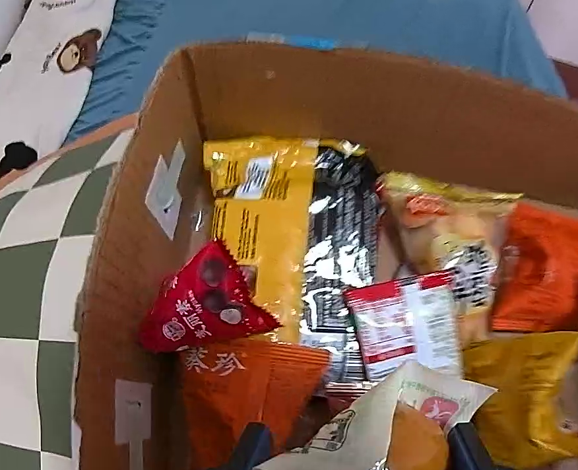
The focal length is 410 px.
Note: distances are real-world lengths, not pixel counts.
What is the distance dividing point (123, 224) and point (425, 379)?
141mm

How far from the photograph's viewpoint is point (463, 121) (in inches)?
8.95

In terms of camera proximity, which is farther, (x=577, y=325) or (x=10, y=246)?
(x=10, y=246)

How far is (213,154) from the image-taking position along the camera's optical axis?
248 mm

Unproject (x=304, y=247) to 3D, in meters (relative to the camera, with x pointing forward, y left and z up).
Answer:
(0.219, -0.008, -0.007)

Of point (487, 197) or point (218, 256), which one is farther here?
point (487, 197)

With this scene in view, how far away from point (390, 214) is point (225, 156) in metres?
0.109

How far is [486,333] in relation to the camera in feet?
0.726

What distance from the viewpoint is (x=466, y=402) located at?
0.112 metres

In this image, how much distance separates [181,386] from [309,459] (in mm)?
126

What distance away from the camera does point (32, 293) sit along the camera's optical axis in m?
0.248

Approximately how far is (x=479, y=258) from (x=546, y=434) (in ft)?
0.354

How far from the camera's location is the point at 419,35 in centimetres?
88.7

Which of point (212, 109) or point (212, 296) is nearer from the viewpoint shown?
point (212, 296)

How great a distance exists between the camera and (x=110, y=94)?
86.4 centimetres

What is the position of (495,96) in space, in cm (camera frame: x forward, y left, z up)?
(20.5, -11.4, 8.6)

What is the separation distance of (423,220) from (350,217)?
49mm

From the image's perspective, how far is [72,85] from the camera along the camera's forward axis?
0.847m

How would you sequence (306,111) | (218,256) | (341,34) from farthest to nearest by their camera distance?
(341,34) > (306,111) > (218,256)

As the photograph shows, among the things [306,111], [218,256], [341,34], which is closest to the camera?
[218,256]

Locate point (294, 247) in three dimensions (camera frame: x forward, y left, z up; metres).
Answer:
(0.219, -0.003, -0.007)

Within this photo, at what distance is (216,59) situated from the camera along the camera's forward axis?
0.206m

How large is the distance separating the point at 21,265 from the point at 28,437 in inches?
4.87
